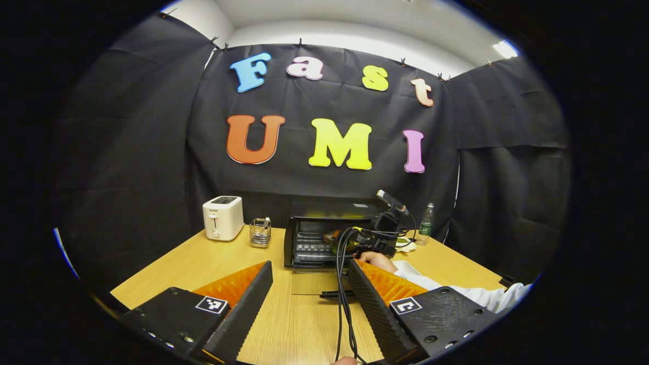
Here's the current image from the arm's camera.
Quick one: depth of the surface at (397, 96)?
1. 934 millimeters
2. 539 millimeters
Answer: 1
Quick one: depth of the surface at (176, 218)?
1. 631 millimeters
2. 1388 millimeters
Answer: 1
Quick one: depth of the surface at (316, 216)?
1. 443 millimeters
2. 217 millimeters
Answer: 1
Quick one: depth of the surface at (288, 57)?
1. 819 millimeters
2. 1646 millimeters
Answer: 1
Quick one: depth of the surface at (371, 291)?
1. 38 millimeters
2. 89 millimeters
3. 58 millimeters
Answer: 2
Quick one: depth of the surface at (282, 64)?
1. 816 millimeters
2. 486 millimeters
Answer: 1
